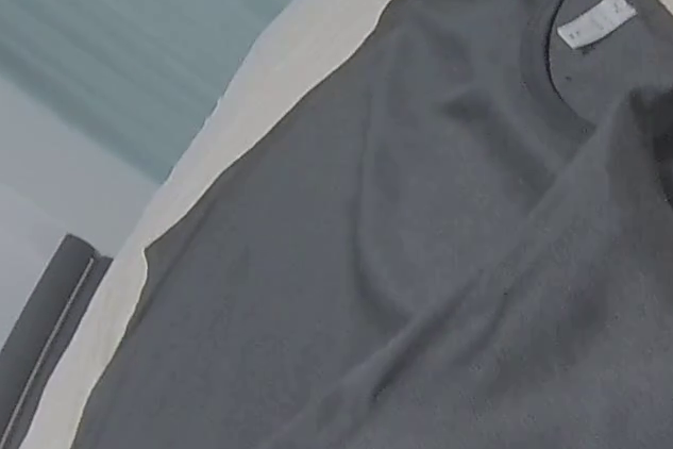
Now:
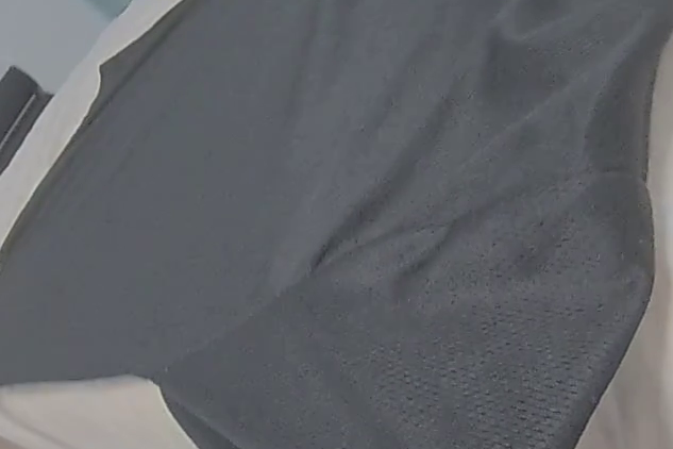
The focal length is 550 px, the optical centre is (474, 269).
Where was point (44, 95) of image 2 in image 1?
[102, 260]
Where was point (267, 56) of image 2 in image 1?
[308, 272]
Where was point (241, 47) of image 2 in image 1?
[279, 253]
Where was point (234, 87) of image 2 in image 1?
[277, 308]
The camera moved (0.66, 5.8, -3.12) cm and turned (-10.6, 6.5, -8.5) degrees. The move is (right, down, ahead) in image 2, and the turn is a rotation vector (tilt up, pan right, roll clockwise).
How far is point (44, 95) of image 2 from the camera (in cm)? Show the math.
In image 1: (102, 260)
Lens distortion: too large to triangulate
Estimated depth ≈ 189.8 cm
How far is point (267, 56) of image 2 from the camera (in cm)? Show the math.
In image 1: (308, 272)
Lens distortion: too large to triangulate
Estimated depth ≈ 29.1 cm
